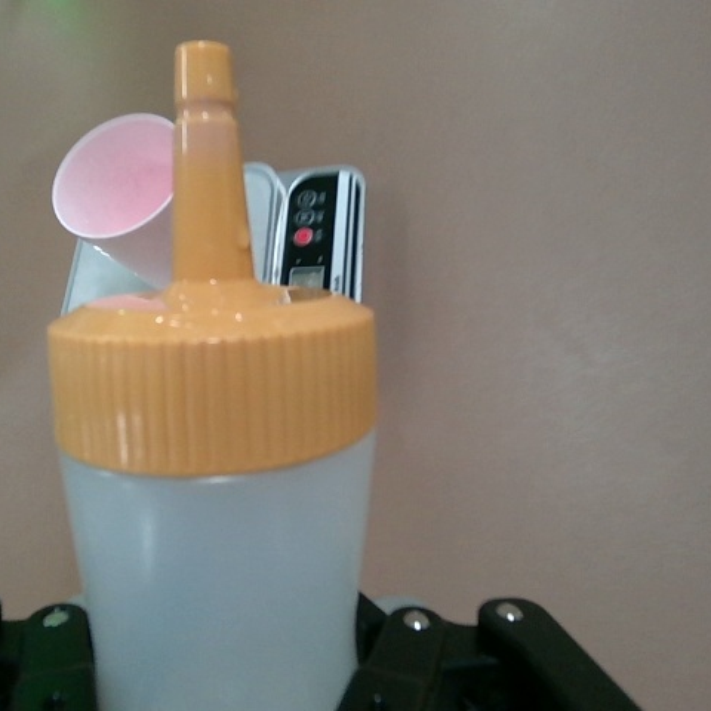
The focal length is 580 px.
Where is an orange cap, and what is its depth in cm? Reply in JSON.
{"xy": [221, 374], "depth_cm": 8.0}
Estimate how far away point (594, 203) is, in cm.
34.9
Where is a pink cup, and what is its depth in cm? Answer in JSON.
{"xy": [111, 191], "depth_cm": 30.2}
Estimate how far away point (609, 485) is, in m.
0.292
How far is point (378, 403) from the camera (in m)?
0.341
